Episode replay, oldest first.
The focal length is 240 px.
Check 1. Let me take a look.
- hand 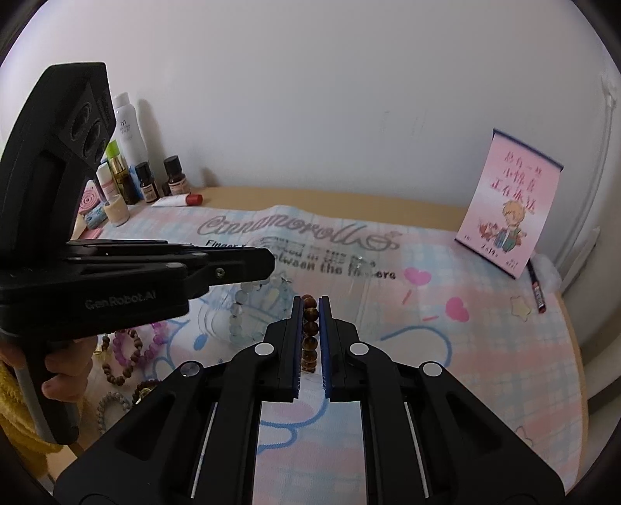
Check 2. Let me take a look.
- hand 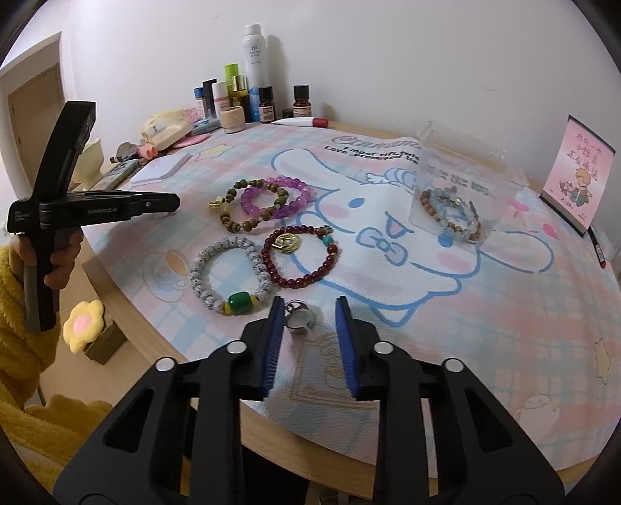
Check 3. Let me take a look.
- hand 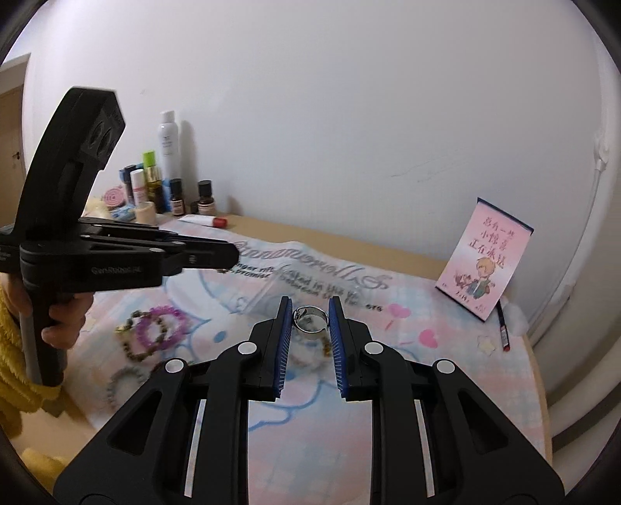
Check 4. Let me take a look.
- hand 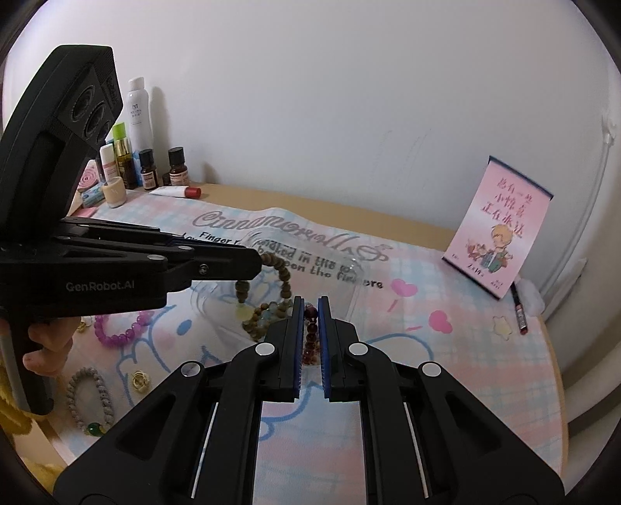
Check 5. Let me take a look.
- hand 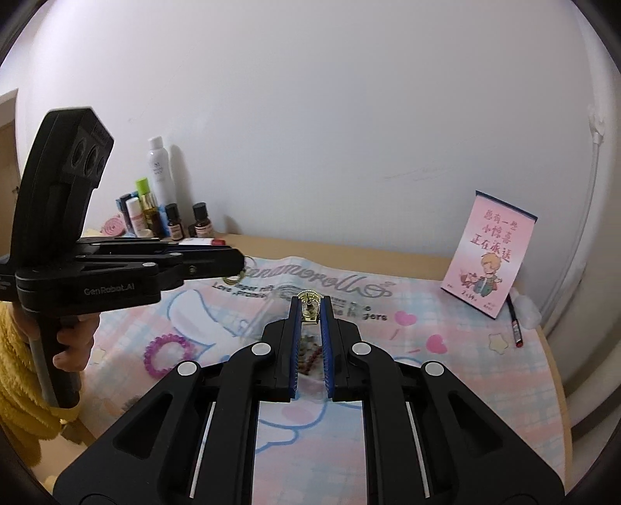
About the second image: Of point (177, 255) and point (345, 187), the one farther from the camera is point (345, 187).
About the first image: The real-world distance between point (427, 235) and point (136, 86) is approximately sixty-one centimetres.
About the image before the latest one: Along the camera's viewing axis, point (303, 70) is thirty centimetres out.
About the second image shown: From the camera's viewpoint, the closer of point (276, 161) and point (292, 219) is point (292, 219).
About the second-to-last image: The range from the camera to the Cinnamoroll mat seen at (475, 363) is eighteen centimetres.
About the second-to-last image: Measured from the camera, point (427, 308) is twenty-three centimetres away.
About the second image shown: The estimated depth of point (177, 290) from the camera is fifteen centimetres.
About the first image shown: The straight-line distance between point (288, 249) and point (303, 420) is eighteen centimetres.
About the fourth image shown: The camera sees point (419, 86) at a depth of twenty-seven centimetres.
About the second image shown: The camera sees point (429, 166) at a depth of fifteen centimetres.
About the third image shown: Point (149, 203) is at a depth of forty-two centimetres.
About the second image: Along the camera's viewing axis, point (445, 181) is sixteen centimetres out.
